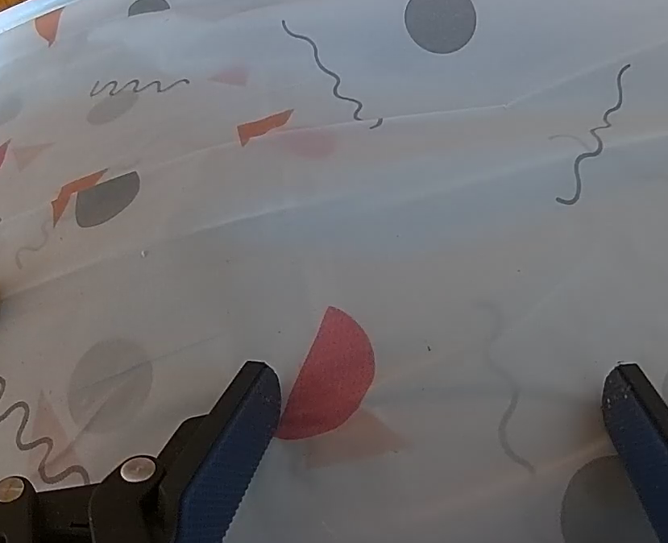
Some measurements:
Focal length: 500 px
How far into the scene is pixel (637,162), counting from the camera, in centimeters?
14.9
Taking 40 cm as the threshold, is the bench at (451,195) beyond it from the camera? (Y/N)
N.
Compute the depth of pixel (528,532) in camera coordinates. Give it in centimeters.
8.8
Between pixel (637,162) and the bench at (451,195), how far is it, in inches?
2.8
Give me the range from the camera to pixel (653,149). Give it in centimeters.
15.1
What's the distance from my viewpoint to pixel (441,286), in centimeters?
13.3
